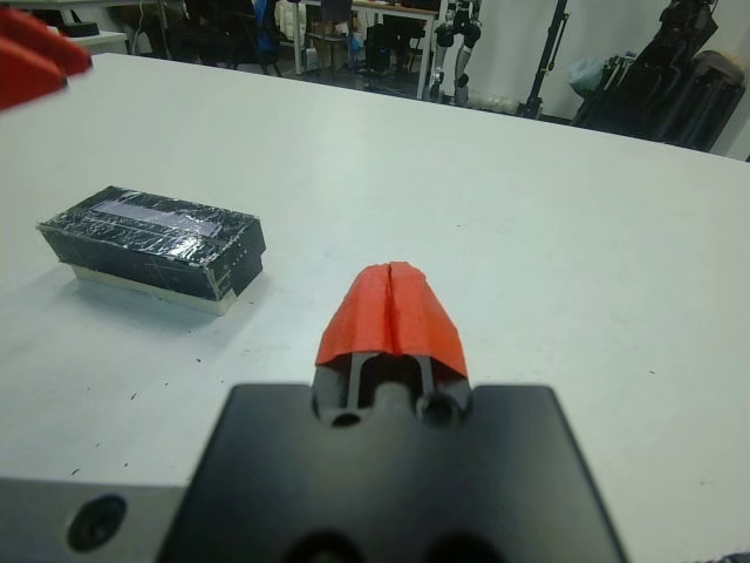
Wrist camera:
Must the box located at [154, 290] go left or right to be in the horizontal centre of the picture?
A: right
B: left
A
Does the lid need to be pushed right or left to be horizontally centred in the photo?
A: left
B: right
B
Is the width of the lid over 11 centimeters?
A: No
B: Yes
A
